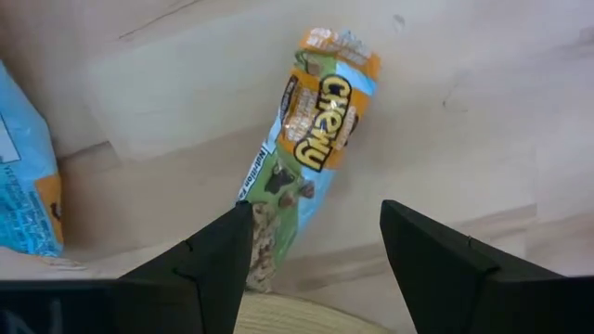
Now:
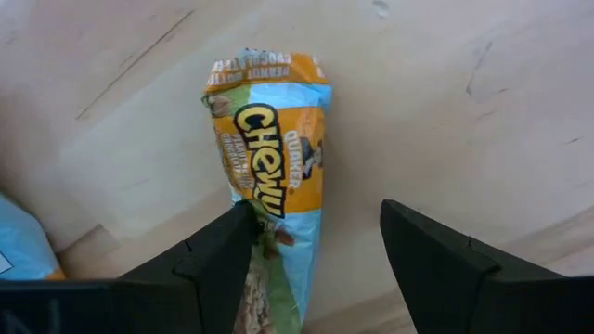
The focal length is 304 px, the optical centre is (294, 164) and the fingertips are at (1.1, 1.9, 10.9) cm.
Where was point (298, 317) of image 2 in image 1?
[286, 252]
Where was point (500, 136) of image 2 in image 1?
[456, 144]
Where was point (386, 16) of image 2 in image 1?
[400, 30]
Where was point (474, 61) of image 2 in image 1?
[452, 83]
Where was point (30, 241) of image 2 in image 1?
[39, 141]
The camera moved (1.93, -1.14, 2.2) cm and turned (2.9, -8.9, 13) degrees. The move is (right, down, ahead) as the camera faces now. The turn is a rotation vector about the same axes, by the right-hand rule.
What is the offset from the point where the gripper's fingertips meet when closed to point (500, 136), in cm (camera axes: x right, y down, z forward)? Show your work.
Same point in image 1: (456, 144)
Lens distortion: small
Without the rotation = (456, 144) rotated by (-2.9, 8.9, -13) degrees = (513, 113)
Parallax in y = 113 - 136 = -23 px
Pixels from centre = 113 - 164 = -51 px
Depth = (focal length × move down - pixels from centre × move ahead) / parallax = (304 × (-1.14) - (-51) × 2.2) / (-23) = (-346.56 - (-112.2)) / (-23) = -234.36 / (-23) = 10.2 cm
Right of the camera = (x - centre x) × depth / focal length = (500 - 294) × 10.2 / 304 = 6.9 cm
Down from the camera = (y - centre y) × depth / focal length = (136 - 164) × 10.2 / 304 = -0.9 cm
Offset = (right, down, depth) - fingertips = (6.9, -0.9, 10.2) - (1.1, 1.9, 10.9) = (5.8, -2.8, -0.7) cm
Between the fingers? no
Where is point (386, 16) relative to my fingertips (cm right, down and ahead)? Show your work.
Same point in image 1: (400, 30)
Lens distortion: small
Without the rotation = (400, 30) rotated by (-2.9, 8.9, -13) degrees = (419, 14)
Parallax in x = 419 - 386 = 33 px
Pixels from centre = 419 - 294 = 125 px
Depth = (focal length × move right - pixels from centre × move ahead) / parallax = (304 × 1.93 - 125 × 2.2) / 33 = (586.72 - 275) / 33 = 311.72 / 33 = 9.4 cm
Right of the camera = (x - centre x) × depth / focal length = (386 - 294) × 9.4 / 304 = 2.8 cm
Down from the camera = (y - centre y) × depth / focal length = (16 - 164) × 9.4 / 304 = -4.6 cm
Offset = (right, down, depth) - fingertips = (2.8, -4.6, 9.4) - (1.1, 1.9, 10.9) = (1.7, -6.5, -1.5) cm
Between the fingers? no
